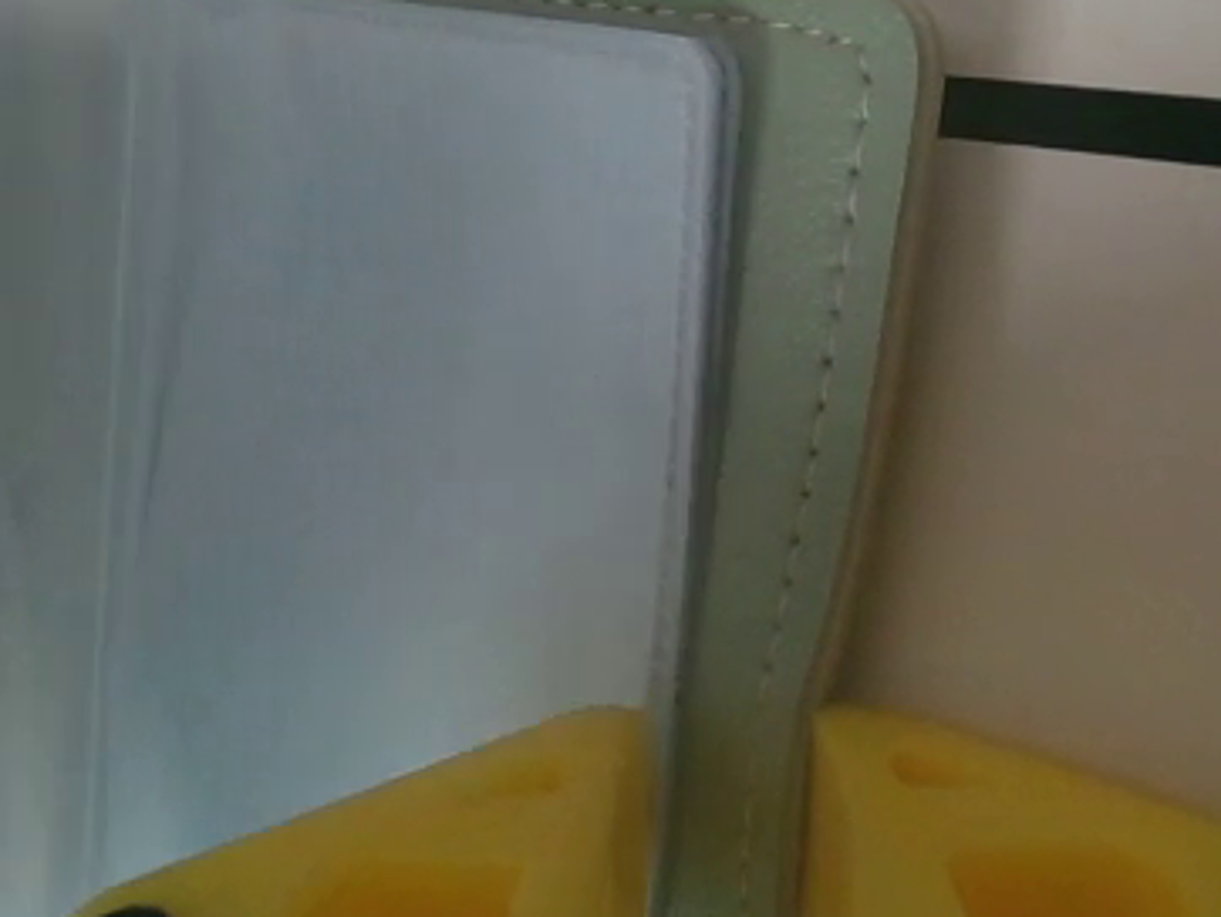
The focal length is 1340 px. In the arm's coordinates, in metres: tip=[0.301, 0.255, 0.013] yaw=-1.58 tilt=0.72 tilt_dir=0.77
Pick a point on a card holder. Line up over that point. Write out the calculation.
Card holder: pixel (821, 402)
Spot straight below the gripper: (730, 772)
Offset right in the image: about 0.009 m
Offset up in the image: about 0.026 m
Image right, in the arm's axes = (cos(yaw), sin(yaw)) = (cos(-1.58), sin(-1.58)) = (-0.009, -1.000)
Image up, in the arm's axes = (-sin(yaw), cos(yaw)) = (1.000, -0.009)
Move = offset right * image right + offset up * image up = 0.009 * (-0.009, -1.000) + 0.026 * (1.000, -0.009) = (0.026, -0.009) m
Target = tip + move = (0.301, 0.255) + (0.026, -0.009) = (0.327, 0.246) m
Distance to move = sqrt(0.026^2 + (-0.009)^2) = 0.028 m
Lined up already (within 0.02 m)? 0.028 >= 0.02, so no
